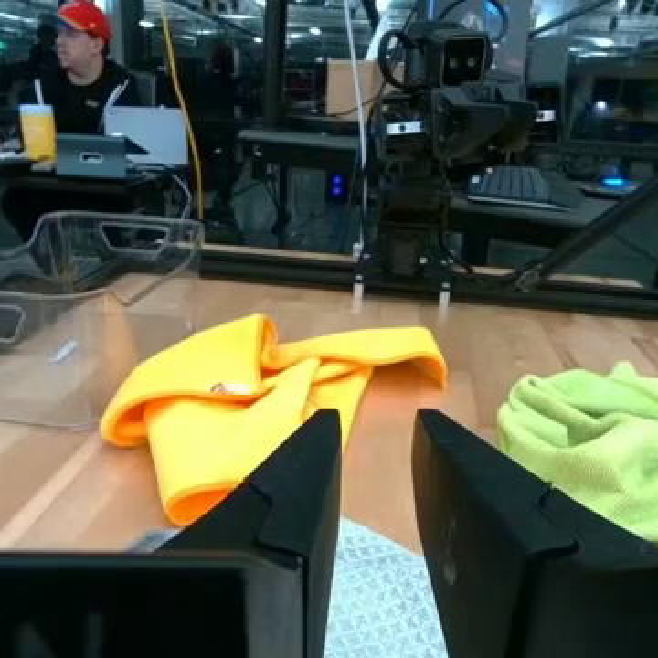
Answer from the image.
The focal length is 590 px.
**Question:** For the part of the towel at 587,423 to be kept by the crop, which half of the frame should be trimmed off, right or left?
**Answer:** left

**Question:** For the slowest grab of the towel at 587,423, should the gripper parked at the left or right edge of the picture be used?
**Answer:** left

